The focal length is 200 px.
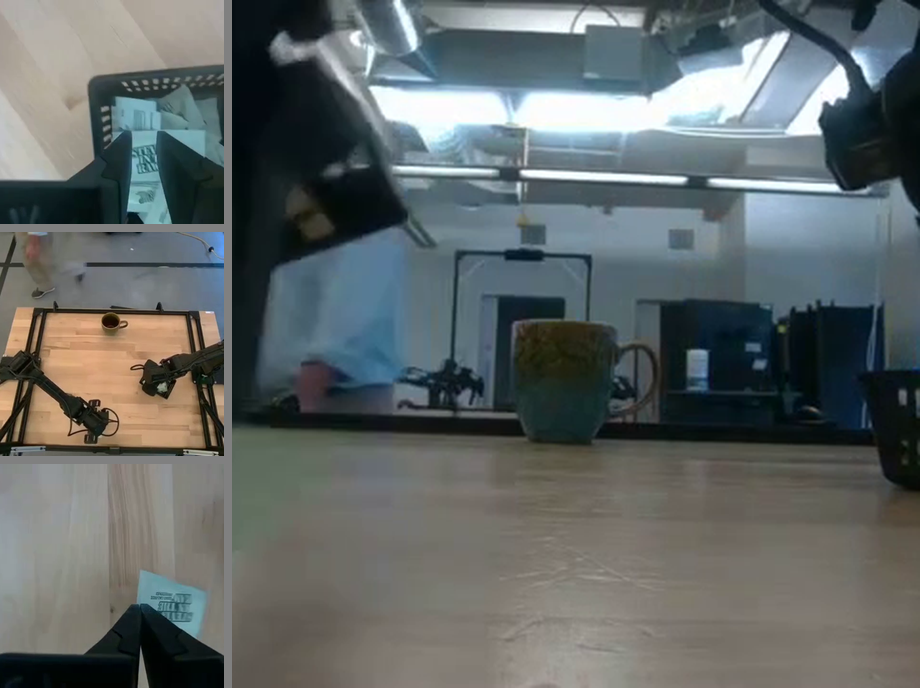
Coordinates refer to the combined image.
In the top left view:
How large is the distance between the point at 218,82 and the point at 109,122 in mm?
85

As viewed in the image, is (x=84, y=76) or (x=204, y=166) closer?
(x=204, y=166)

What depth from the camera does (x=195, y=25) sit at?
16.2 centimetres

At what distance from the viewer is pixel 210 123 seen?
163 millimetres

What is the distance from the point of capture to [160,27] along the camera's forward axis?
0.167 meters

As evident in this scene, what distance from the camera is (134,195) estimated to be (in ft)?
0.452

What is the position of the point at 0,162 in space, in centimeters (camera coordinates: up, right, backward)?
(-5.2, -11.4, -21.3)

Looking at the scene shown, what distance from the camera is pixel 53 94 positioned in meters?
0.193

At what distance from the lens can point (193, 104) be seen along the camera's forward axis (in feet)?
0.478

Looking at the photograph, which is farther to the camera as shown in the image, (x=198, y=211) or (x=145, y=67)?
(x=145, y=67)

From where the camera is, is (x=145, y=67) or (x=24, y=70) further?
(x=24, y=70)

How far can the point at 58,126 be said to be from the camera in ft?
0.643

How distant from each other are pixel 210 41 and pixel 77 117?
0.133 m

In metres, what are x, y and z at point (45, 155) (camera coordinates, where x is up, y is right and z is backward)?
(-0.043, -0.065, -0.202)

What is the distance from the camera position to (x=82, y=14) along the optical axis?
0.179 metres

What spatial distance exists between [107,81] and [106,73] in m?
0.056

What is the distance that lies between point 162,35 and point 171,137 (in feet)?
0.340
